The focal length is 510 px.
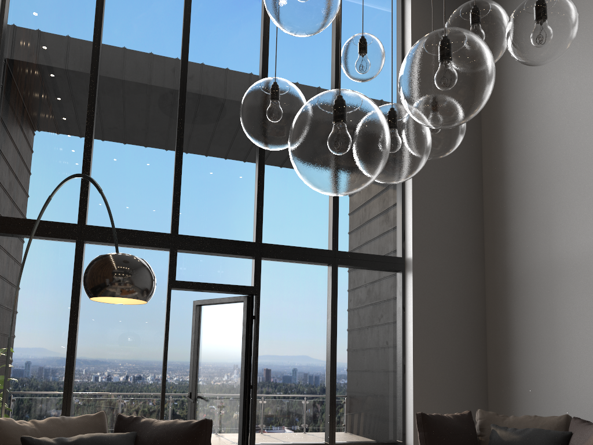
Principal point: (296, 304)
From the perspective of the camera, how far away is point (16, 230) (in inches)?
181

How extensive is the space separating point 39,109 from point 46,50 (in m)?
0.62

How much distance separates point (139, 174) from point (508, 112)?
13.4ft

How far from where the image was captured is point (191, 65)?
17.7 ft

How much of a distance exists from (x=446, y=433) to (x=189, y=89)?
426 centimetres

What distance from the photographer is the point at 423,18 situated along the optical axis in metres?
6.06

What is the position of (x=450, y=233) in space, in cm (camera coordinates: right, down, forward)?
(177, -82, 582)

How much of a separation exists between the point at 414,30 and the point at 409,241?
8.39ft

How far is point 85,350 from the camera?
475 cm

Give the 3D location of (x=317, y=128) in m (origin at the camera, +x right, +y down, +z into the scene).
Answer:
(0.04, -0.38, 1.09)

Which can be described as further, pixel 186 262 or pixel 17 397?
pixel 186 262

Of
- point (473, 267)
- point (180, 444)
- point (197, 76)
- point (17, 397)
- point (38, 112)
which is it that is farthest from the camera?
point (473, 267)

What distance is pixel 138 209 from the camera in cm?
505

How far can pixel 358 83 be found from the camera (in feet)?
19.7

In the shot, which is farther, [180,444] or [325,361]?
[325,361]

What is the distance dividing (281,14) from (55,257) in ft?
13.1

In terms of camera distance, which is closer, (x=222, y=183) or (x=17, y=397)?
(x=17, y=397)

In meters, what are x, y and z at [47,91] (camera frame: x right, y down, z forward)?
(-2.42, -2.07, 4.92)

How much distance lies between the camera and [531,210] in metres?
5.26

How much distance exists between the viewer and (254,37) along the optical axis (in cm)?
566

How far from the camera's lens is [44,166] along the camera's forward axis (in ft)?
15.8

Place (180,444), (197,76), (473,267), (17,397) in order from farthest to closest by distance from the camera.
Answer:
(473,267)
(197,76)
(17,397)
(180,444)

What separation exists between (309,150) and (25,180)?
455 cm
